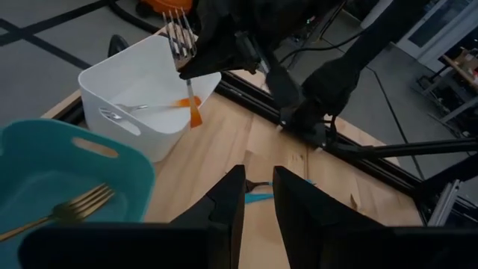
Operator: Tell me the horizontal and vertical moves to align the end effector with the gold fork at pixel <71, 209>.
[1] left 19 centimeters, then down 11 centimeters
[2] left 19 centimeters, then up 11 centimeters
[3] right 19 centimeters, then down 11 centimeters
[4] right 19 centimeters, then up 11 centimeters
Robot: [1]
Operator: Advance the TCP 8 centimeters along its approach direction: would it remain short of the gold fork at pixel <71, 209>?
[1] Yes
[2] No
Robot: [1]
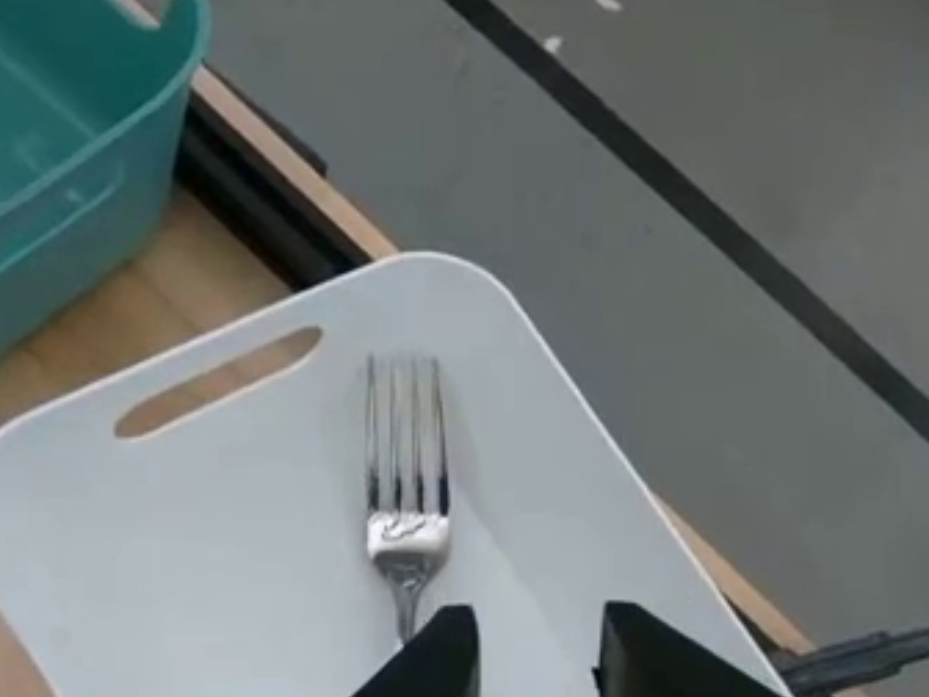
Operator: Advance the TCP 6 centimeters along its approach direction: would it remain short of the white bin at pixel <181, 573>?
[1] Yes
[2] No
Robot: [1]
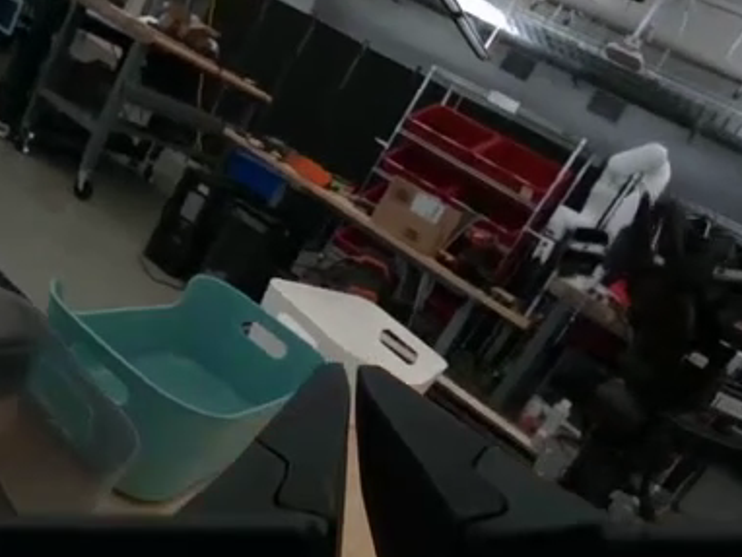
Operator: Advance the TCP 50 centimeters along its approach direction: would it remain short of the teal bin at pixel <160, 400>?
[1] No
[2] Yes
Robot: [1]
